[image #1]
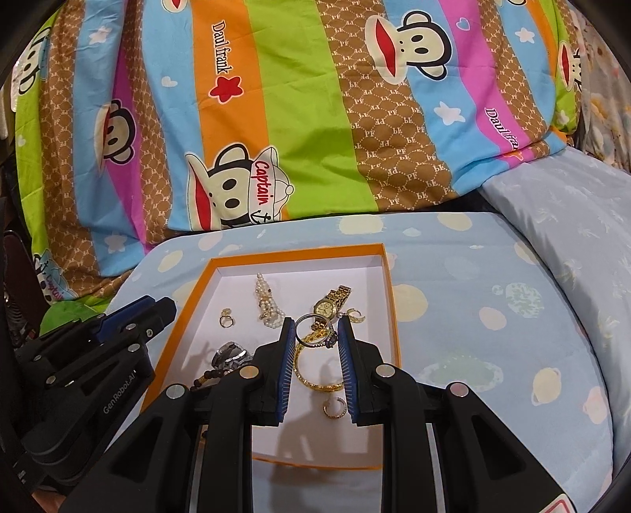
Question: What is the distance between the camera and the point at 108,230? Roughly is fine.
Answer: roughly 17 inches

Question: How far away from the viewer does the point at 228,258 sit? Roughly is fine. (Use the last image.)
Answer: roughly 11 inches

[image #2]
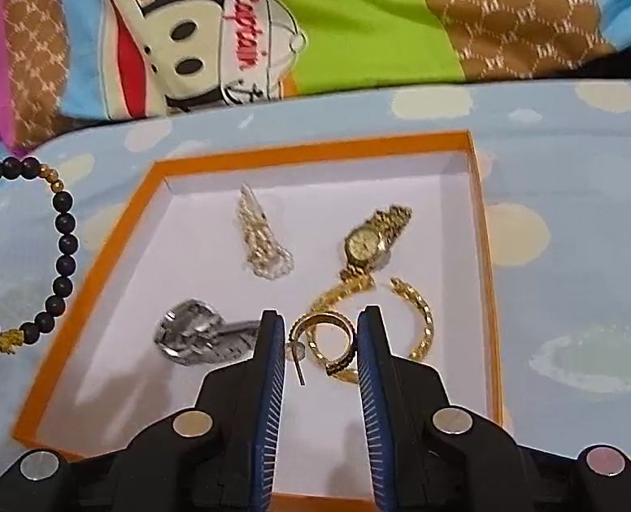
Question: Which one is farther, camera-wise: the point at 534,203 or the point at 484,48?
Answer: the point at 484,48

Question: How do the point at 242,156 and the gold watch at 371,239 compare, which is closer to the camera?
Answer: the gold watch at 371,239

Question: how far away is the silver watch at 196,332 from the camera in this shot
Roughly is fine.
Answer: roughly 9 inches

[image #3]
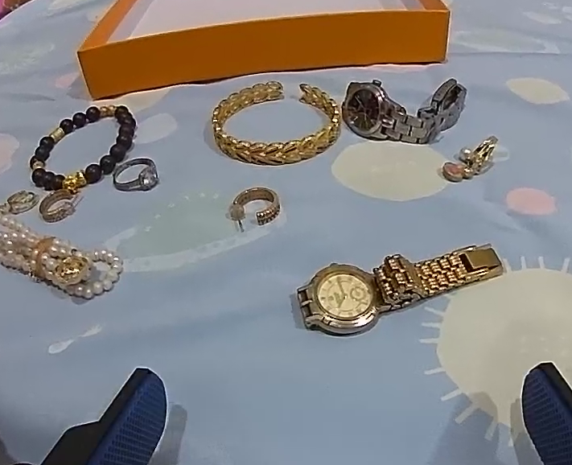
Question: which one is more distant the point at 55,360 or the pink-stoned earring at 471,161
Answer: the pink-stoned earring at 471,161

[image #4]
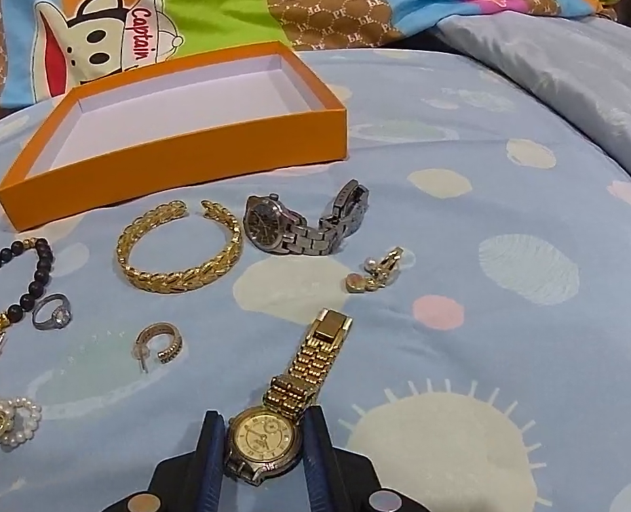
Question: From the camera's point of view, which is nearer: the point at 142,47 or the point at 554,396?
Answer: the point at 554,396

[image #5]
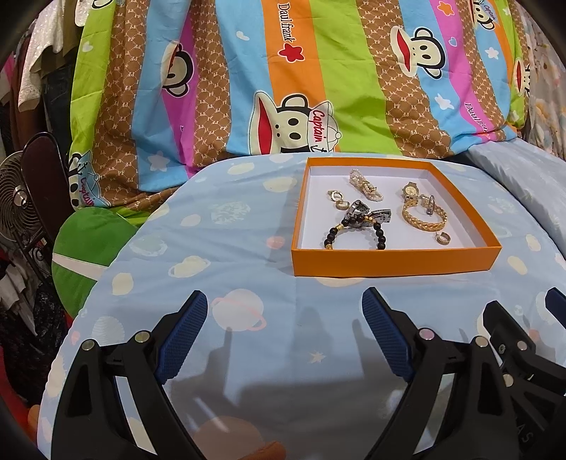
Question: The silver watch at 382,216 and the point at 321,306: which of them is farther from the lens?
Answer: the silver watch at 382,216

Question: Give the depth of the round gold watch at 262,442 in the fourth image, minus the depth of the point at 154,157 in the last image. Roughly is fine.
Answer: -15 inches

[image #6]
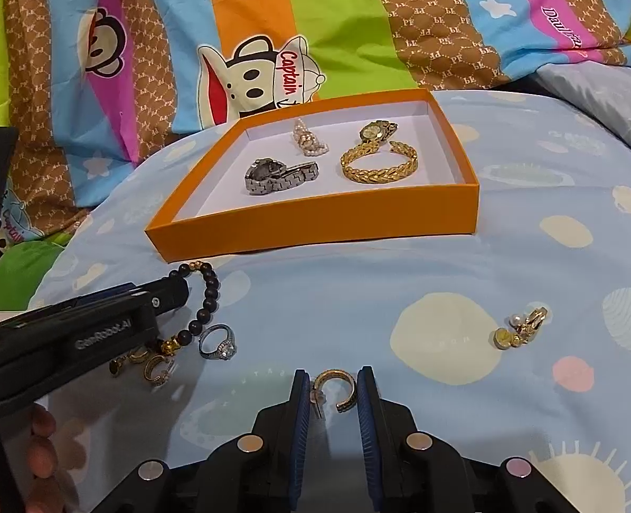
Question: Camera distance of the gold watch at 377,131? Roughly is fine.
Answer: roughly 11 inches

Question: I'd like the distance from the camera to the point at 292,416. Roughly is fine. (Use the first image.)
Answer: roughly 6 inches

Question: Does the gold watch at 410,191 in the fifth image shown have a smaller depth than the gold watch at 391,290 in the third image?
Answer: no

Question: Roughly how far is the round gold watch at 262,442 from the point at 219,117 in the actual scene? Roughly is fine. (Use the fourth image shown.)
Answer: roughly 10 inches

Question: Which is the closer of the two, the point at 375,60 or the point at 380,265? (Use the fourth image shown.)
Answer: the point at 380,265

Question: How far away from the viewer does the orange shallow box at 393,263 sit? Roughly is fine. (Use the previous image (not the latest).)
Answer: roughly 6 inches

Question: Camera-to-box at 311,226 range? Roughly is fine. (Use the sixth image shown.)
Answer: roughly 7 inches

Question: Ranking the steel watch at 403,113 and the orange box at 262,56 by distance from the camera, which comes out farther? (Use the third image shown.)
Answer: the orange box

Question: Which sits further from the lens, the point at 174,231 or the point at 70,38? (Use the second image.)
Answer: the point at 70,38

